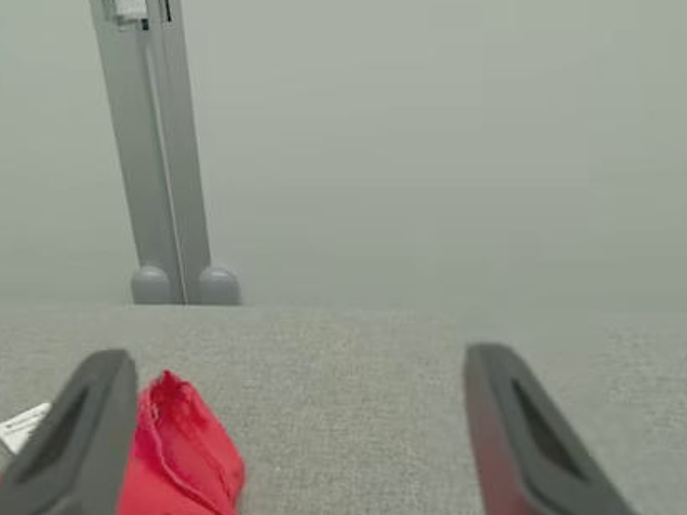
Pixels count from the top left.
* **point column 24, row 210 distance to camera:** 772 mm
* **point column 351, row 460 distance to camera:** 335 mm
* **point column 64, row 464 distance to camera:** 84 mm
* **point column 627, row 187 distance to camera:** 713 mm
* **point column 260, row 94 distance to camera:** 703 mm
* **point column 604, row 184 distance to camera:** 713 mm
